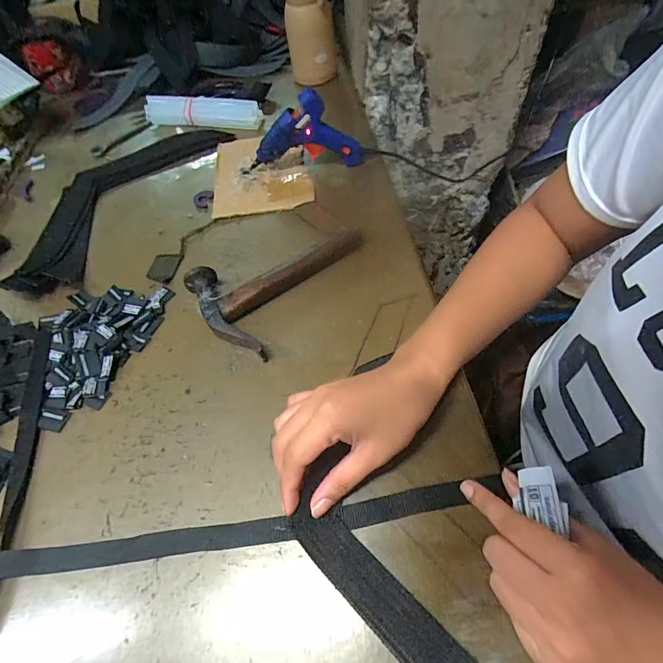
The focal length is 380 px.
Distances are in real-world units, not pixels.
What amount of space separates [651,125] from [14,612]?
1.685 feet

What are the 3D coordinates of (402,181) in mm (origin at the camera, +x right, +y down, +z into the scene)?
(116, -244, 624)

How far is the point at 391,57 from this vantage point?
497 mm

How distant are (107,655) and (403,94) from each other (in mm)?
649

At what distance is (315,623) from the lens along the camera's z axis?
24.3 cm

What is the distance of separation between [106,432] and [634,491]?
1.284 ft

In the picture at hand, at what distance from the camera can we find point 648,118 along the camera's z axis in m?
0.23

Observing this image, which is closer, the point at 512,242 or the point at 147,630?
the point at 147,630

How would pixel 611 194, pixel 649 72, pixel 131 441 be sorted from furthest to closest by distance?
1. pixel 131 441
2. pixel 611 194
3. pixel 649 72

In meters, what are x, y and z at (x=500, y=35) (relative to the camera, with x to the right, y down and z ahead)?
(0.202, -0.354, 0.458)

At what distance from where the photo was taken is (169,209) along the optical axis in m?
0.49

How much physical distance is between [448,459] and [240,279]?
274 mm

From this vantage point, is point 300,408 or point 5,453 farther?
point 5,453

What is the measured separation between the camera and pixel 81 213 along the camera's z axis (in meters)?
0.48

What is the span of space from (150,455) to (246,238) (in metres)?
0.26

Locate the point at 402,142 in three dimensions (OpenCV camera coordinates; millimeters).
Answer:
(109, -289, 586)

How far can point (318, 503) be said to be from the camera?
26.4 cm

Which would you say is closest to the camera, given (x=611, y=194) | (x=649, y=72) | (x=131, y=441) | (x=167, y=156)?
(x=649, y=72)

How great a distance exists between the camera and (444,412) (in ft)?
1.00

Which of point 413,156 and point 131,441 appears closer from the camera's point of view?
point 131,441

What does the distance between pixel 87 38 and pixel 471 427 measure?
38.45 inches

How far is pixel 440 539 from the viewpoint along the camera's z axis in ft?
0.86

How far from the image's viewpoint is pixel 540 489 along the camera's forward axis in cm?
24.5
